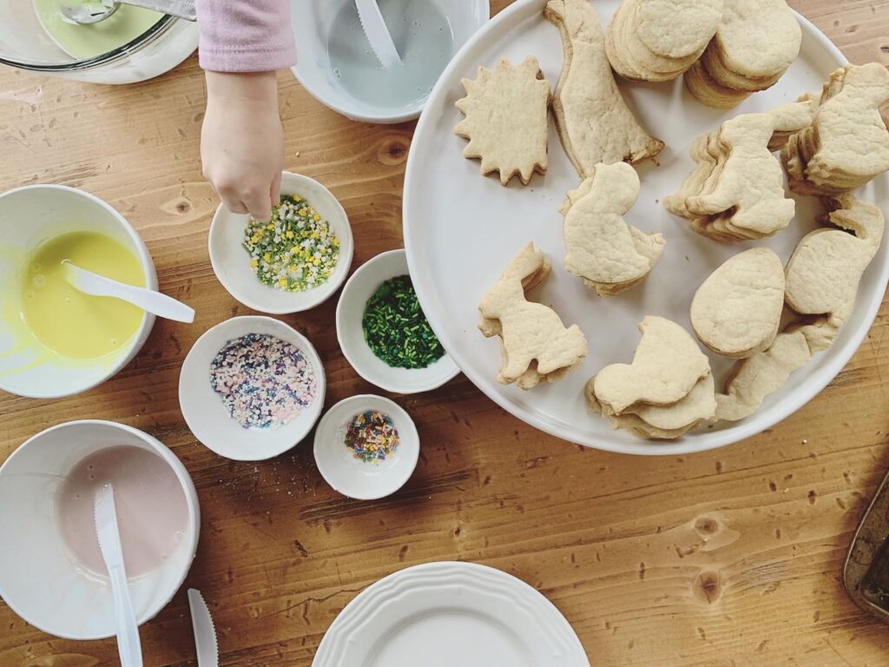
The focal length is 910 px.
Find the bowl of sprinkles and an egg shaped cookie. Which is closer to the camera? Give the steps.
Bowl of sprinkles: at (252, 389), depth ≈ 61.3 cm
Egg shaped cookie: at (740, 304), depth ≈ 47.9 cm
Depths: 47.9 < 61.3
Closer: egg shaped cookie
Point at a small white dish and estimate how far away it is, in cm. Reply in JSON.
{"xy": [216, 411], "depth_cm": 61.0}
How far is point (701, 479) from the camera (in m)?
0.61
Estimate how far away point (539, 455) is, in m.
0.61
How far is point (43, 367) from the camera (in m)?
0.60
